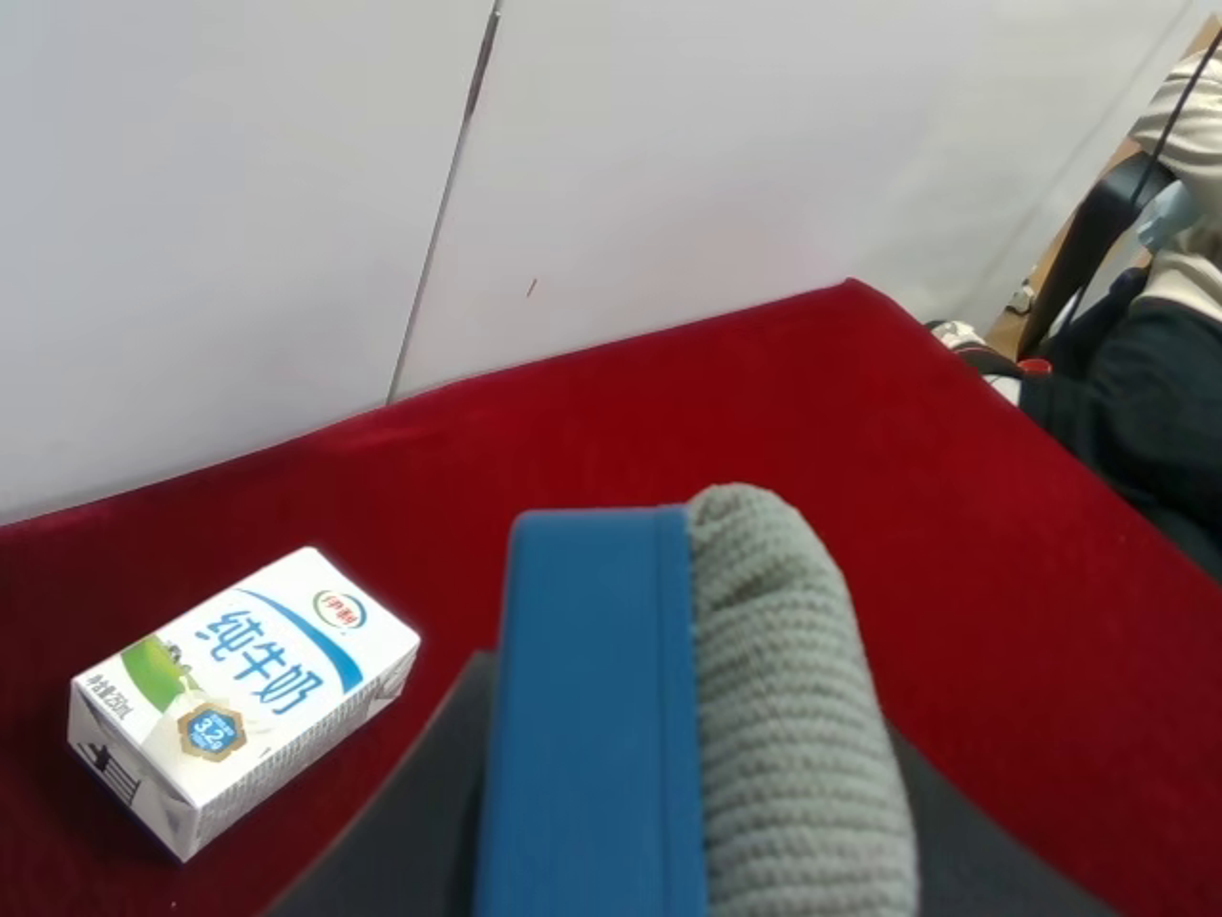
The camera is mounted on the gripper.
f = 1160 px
Before I pick it up, is the white printed milk carton wider than 10 centimetres? Return a boolean. false
depth from camera for the red cloth 65.2 centimetres from the camera.
How far does the camera sit from the white printed milk carton? Estimated at 39.3 centimetres.
